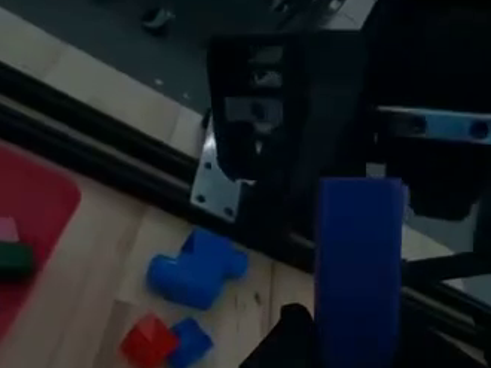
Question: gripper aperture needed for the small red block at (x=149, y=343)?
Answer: 32 millimetres

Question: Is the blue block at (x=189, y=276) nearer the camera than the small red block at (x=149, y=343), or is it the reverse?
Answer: the small red block

